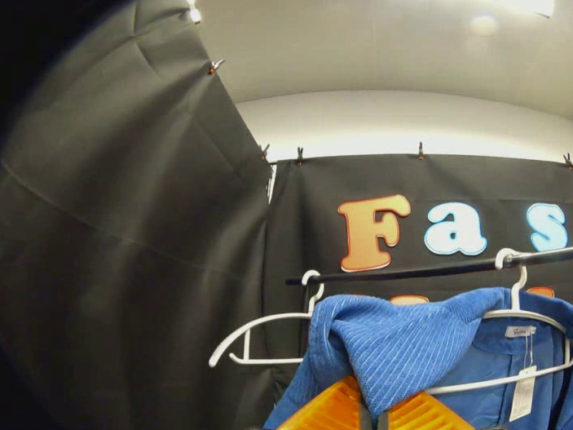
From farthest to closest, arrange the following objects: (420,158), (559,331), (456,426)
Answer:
1. (420,158)
2. (559,331)
3. (456,426)

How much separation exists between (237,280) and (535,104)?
2992mm

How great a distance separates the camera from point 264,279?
3.037ft

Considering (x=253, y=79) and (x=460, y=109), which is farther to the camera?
(x=253, y=79)

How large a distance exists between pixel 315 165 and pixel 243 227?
1.547 feet

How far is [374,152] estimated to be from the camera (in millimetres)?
1103

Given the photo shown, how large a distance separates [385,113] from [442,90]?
0.771 m

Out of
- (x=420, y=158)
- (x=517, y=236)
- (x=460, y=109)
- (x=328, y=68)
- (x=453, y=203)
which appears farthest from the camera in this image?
(x=328, y=68)

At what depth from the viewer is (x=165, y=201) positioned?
0.582 metres

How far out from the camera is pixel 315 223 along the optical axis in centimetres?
99.7

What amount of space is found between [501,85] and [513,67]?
0.267 metres

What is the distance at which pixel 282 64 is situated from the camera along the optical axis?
6.397 ft

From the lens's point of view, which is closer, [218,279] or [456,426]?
[456,426]

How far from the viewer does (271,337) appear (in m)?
0.825

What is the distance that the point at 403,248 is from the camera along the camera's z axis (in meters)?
0.798

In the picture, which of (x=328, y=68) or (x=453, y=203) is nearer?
(x=453, y=203)

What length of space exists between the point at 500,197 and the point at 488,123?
1322mm

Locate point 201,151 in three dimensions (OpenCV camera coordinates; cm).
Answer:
(-25.8, -20.7, 71.5)

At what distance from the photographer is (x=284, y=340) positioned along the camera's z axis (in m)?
0.820

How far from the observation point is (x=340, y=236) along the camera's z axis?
0.924 metres

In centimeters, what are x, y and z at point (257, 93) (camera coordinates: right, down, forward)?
(-38.3, -132.0, 229.5)

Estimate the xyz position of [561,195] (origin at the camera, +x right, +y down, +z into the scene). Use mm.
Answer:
(1025, -134, 582)

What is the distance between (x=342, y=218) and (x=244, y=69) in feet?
6.395
